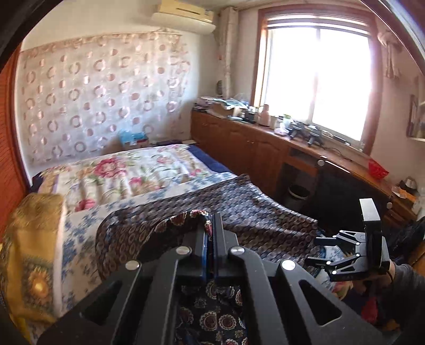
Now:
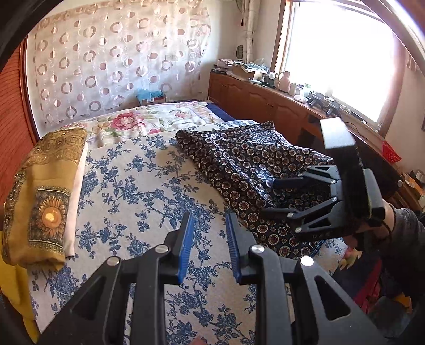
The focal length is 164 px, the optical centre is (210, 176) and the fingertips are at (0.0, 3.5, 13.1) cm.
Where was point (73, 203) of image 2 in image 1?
[57, 272]
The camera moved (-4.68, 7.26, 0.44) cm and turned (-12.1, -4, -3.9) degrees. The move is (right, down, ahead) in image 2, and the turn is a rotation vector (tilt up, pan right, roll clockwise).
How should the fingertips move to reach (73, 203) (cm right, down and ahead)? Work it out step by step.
In image 1: (57, 272)
Lens distortion: too large to triangulate
Estimated depth ≈ 19.8 cm
Right of the camera ≈ -22.9 cm
Down from the camera ≈ 4.4 cm
Offset = (right, down, depth) − fingertips = (-22.9, 4.4, 19.8) − (0.0, 3.5, 13.1) = (-22.9, 0.9, 6.7) cm
Is that point where the fingertips would close? no
